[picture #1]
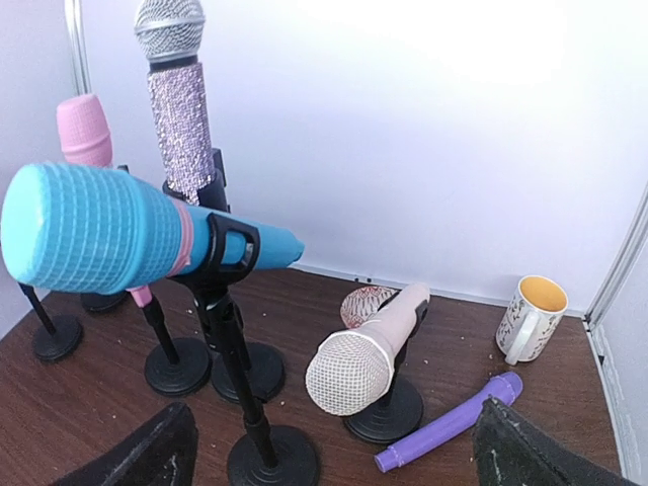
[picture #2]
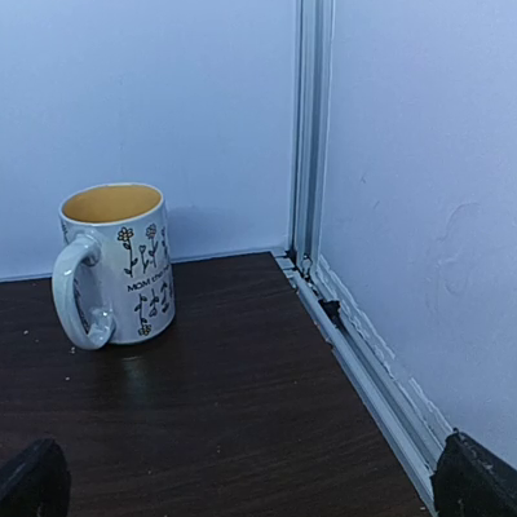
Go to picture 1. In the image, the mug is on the right.
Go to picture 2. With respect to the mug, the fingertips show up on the right side of the frame.
